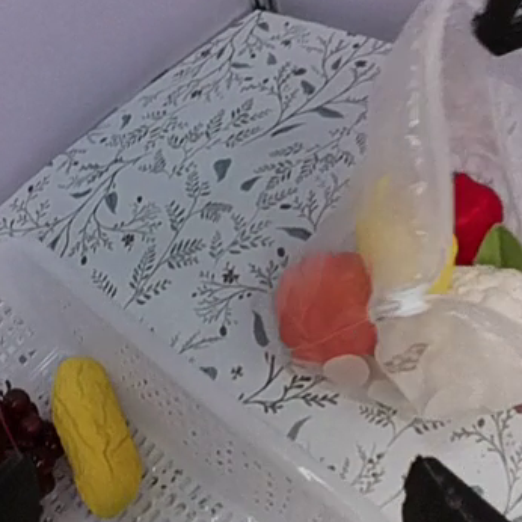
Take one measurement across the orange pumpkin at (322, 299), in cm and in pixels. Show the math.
Real span: about 6.6 cm
Edge pixels: (319, 253), (328, 360)
Apparent span = sqrt((328 - 319)^2 + (360 - 253)^2) = 107 px
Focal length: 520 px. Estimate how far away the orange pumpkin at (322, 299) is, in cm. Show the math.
Distance from the camera = focal length * real span / apparent span = 520 * 6.6 / 107 = 32.1 cm
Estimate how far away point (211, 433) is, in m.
0.273
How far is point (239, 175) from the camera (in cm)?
50.0
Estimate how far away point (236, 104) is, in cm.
57.6
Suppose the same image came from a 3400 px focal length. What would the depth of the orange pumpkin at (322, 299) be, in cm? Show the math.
Distance from the camera = focal length * real span / apparent span = 3400 * 6.6 / 107 = 209.7 cm
